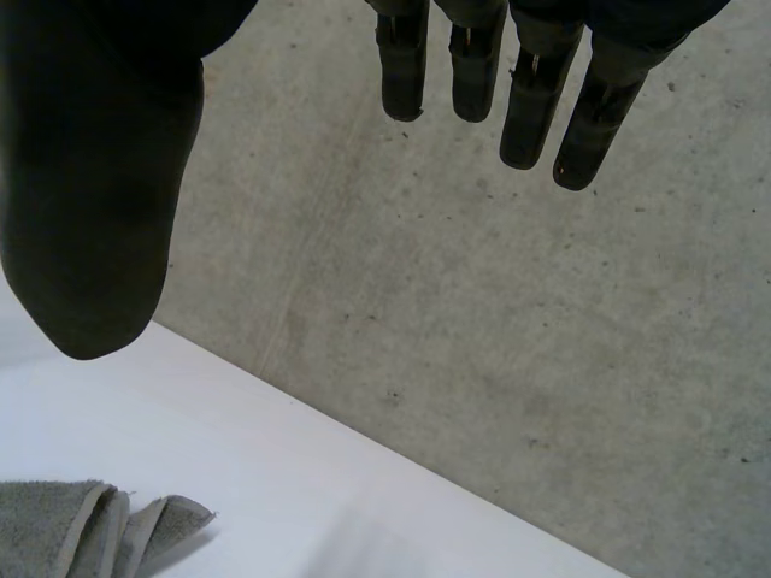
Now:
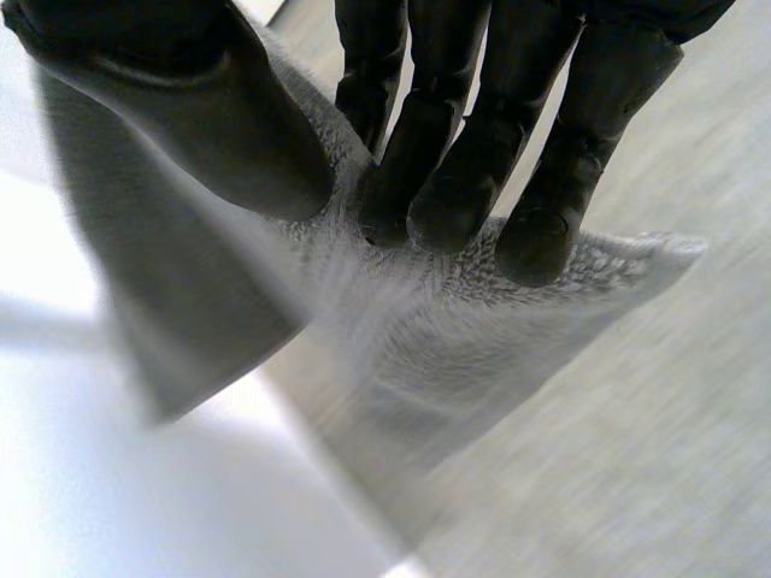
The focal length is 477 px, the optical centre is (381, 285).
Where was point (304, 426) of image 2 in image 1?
[249, 374]
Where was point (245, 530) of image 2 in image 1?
[231, 467]
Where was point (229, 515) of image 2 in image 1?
[213, 462]
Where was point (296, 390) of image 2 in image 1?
[231, 346]
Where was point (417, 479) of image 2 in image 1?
[359, 380]
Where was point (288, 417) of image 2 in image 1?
[232, 371]
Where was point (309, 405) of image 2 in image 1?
[246, 354]
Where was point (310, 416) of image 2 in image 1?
[251, 363]
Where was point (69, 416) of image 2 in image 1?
[33, 437]
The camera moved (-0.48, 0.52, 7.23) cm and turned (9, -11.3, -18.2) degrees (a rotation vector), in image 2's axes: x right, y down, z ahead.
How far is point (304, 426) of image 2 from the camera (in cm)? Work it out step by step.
Same point in image 1: (249, 374)
Lens distortion: small
With the camera's turn undone = (249, 374) rotated by (-9, 11.3, 18.2) degrees = (309, 417)
Disparity in y = 417 - 426 = -9 px, too small to triangulate
Depth by eye ≈ 68.1 cm
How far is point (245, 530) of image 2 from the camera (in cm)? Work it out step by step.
Same point in image 1: (231, 467)
Lens distortion: small
With the camera's turn undone = (231, 467) rotated by (-9, 11.3, 18.2) degrees = (261, 501)
Disparity in y = 501 - 530 = -29 px
Pixels from centre = 501 - 285 = 216 px
Depth = (focal length × move down - pixels from centre × move ahead) / disparity = (477 × 0.52 - 216 × 7.23) / (-29) = (248.04 - 1561.68) / (-29) = -1313.64 / (-29) = 45.3 cm
